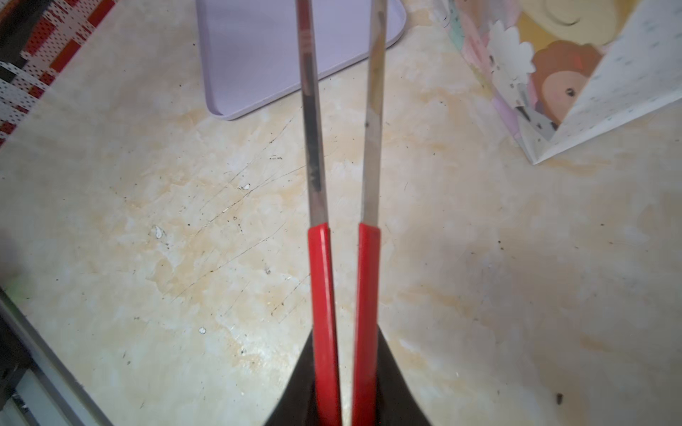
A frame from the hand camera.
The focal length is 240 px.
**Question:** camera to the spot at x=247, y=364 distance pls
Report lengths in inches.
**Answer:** 8.4 in

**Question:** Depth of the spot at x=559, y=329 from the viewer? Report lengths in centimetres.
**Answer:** 17.3 cm

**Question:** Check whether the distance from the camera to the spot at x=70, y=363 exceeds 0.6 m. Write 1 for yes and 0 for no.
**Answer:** 0

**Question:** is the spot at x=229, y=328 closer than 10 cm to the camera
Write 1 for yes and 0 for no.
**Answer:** 0

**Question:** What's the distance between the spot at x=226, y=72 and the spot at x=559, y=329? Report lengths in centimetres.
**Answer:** 44.5 cm

